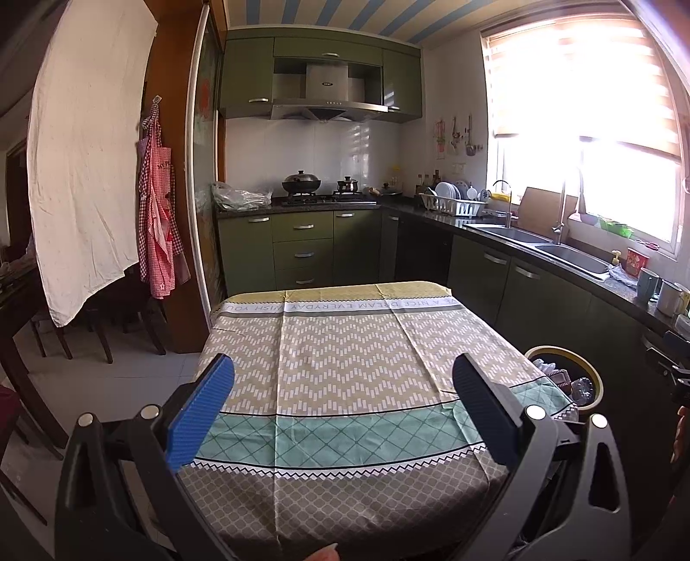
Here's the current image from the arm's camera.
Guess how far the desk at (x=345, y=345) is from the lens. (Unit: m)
Roughly 0.48 m
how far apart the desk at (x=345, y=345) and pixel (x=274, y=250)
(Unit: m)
Roughly 1.61 m
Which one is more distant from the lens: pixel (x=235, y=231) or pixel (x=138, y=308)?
Pixel (x=235, y=231)
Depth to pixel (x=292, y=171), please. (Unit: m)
Roughly 2.24 m
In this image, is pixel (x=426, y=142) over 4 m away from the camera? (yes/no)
No
